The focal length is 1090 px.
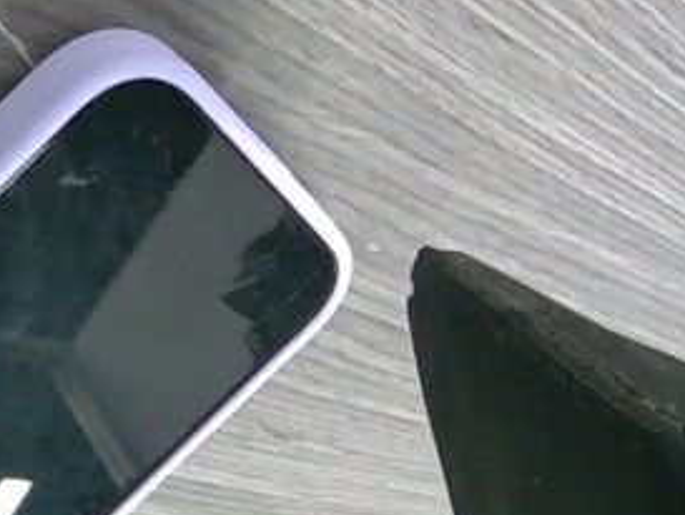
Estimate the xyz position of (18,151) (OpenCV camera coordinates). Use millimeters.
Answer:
(-42, -13, 137)

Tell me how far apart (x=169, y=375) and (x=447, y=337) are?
0.184 feet

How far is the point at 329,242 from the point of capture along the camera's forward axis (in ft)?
0.598

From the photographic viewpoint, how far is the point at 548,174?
0.753 feet

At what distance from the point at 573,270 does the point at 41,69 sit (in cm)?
14.8

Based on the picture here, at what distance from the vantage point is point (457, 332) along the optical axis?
0.135 metres

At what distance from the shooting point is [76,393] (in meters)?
0.167

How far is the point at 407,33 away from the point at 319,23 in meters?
0.019

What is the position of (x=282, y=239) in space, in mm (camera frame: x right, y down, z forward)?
(-10, -3, 175)

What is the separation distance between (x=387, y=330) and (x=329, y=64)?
69 millimetres

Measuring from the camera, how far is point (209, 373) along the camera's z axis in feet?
0.599

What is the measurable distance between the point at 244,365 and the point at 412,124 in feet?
0.171

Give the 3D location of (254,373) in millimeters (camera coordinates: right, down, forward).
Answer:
(-16, 19, 189)

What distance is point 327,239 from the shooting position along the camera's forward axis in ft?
0.594

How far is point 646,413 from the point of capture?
94 mm

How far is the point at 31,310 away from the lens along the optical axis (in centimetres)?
15.3

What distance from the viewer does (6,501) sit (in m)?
0.171
